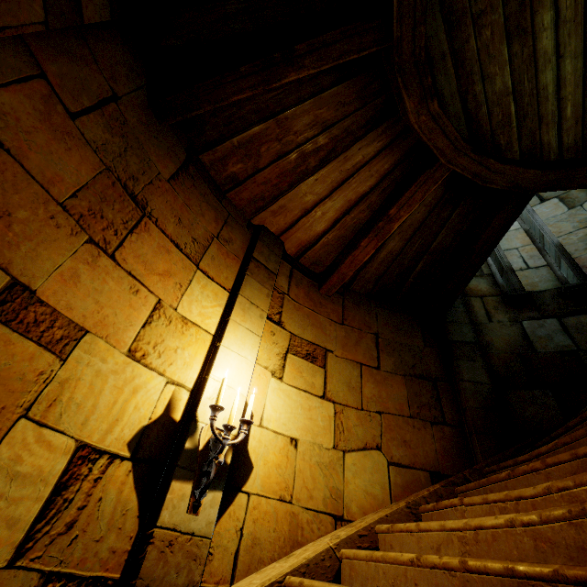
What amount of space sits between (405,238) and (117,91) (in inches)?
154

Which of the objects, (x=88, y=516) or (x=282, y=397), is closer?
(x=88, y=516)

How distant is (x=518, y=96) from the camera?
2.82 m

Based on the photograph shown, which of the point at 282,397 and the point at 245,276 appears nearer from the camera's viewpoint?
the point at 282,397

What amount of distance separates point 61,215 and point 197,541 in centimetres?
261

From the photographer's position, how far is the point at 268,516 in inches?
107

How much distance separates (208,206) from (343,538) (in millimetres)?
3857

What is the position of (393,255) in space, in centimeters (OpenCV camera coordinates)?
(160, -61, 468)

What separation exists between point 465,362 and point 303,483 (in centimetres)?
309

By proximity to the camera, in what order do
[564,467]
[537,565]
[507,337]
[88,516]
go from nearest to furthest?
1. [537,565]
2. [88,516]
3. [564,467]
4. [507,337]

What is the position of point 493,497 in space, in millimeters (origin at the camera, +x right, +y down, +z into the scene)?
(1482, 1509, 2170)

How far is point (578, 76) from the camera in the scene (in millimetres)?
2662

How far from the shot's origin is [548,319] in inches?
193

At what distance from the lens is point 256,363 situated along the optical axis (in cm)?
345

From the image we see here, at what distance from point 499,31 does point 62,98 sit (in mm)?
3629

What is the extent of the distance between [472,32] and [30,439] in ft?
14.8

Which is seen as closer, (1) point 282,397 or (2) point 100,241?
(2) point 100,241

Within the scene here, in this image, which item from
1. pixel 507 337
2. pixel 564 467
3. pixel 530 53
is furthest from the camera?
pixel 507 337

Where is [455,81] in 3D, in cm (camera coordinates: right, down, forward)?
(154, -203, 280)

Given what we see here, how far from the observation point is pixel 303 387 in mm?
3701

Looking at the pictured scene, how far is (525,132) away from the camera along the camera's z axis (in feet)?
9.93

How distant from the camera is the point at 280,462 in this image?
3.04 m

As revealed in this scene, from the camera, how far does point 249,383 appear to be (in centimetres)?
318
